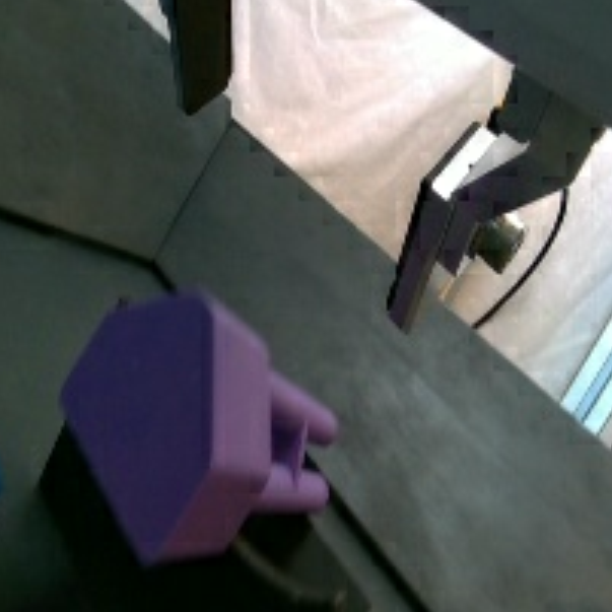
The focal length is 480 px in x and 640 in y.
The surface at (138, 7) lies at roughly 876 mm from the camera.
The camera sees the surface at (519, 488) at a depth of 397 mm.
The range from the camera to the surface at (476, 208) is 106 mm.
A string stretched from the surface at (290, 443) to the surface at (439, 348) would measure 281 mm.
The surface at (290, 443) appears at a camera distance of 213 mm.
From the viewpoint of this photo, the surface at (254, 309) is 463 mm away.
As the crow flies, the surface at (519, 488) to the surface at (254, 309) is 252 mm.
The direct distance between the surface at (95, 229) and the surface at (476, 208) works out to 388 mm.
